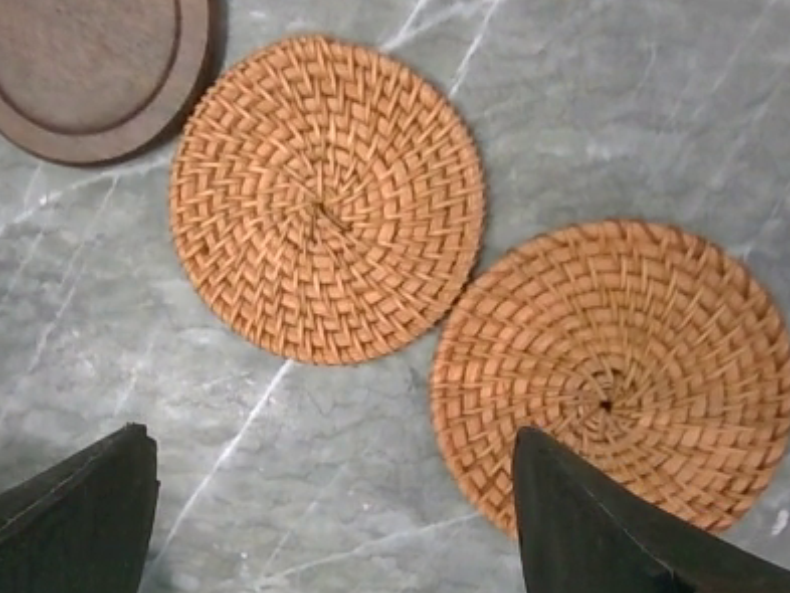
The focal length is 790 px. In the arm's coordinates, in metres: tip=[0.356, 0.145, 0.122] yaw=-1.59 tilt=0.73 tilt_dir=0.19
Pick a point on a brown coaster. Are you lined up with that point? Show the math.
Brown coaster: pixel (620, 336)
Spot straight below the gripper: (409, 353)
Offset right in the image: about 0.064 m
Offset up in the image: about 0.008 m
Image right, in the arm's axes = (cos(yaw), sin(yaw)) = (cos(-1.59), sin(-1.59)) = (-0.019, -1.000)
Image up, in the arm's axes = (-sin(yaw), cos(yaw)) = (1.000, -0.019)
Move = offset right * image right + offset up * image up = 0.064 * (-0.019, -1.000) + 0.008 * (1.000, -0.019) = (0.007, -0.064) m
Target = tip + move = (0.356, 0.145) + (0.007, -0.064) = (0.363, 0.081) m
Length of the move = sqrt(0.007^2 + (-0.064)^2) = 0.064 m
Lined up (within 0.02 m)? 0.064 >= 0.02, so no
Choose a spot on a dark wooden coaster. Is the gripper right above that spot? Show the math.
Dark wooden coaster: pixel (79, 5)
Spot straight below the gripper: (409, 353)
Offset right in the image: about -0.102 m
Offset up in the image: about 0.107 m
Image right, in the arm's axes = (cos(yaw), sin(yaw)) = (cos(-1.59), sin(-1.59)) = (-0.019, -1.000)
Image up, in the arm's axes = (-sin(yaw), cos(yaw)) = (1.000, -0.019)
Move = offset right * image right + offset up * image up = -0.102 * (-0.019, -1.000) + 0.107 * (1.000, -0.019) = (0.109, 0.100) m
Target = tip + move = (0.356, 0.145) + (0.109, 0.100) = (0.465, 0.245) m
Length of the move = sqrt(0.109^2 + 0.100^2) = 0.148 m
Lined up (within 0.02 m)? 0.148 >= 0.02, so no
